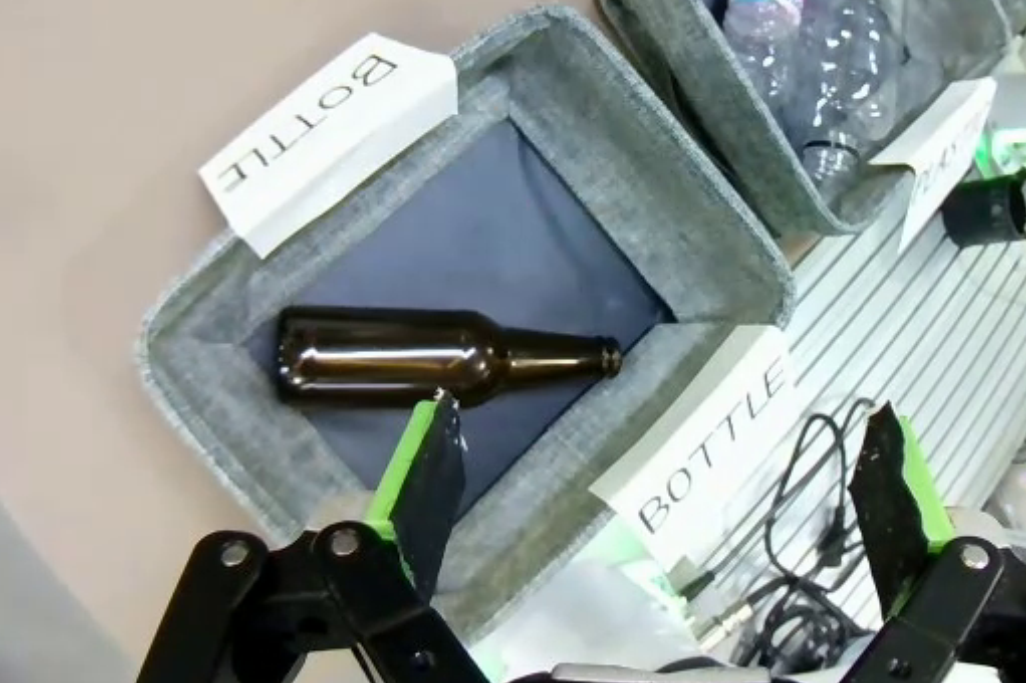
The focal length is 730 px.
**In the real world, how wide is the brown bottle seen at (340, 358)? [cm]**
4.3 cm.

